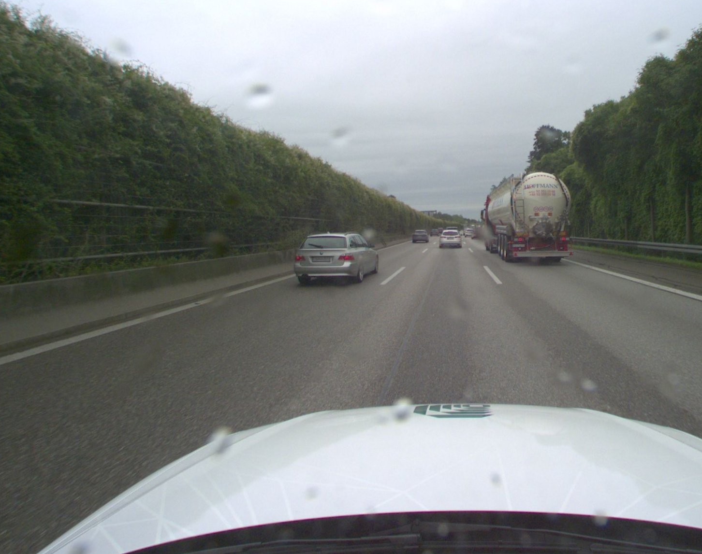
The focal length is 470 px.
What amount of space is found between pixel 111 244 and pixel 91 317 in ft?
8.05

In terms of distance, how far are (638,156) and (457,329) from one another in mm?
21842

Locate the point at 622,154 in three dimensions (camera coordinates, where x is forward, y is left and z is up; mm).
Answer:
(23836, -15600, 6872)

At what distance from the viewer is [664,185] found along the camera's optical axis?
21.8 meters

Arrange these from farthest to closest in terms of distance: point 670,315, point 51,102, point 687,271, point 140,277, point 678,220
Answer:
1. point 678,220
2. point 687,271
3. point 140,277
4. point 51,102
5. point 670,315

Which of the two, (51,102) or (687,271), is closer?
(51,102)

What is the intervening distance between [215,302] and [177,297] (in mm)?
765

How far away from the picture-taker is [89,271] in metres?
9.39

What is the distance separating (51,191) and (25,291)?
5.87 ft

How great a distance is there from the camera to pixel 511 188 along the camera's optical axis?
19457 millimetres

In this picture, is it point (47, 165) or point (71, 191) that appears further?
point (71, 191)

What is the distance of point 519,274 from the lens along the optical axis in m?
14.9

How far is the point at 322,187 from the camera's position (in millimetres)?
23757

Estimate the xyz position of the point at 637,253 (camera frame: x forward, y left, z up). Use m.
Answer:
(21.89, -14.89, 1.09)

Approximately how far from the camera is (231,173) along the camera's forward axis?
47.2ft

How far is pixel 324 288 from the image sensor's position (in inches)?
504

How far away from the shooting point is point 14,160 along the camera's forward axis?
810 centimetres

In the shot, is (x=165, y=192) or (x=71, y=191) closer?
(x=71, y=191)

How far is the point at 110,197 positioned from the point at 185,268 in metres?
2.14

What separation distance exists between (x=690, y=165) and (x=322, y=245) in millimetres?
17630

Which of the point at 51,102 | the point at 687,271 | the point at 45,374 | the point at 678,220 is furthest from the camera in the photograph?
the point at 678,220

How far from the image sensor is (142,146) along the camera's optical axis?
11.0 meters

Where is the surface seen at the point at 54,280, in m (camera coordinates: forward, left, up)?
(8.33, 4.37, 0.01)
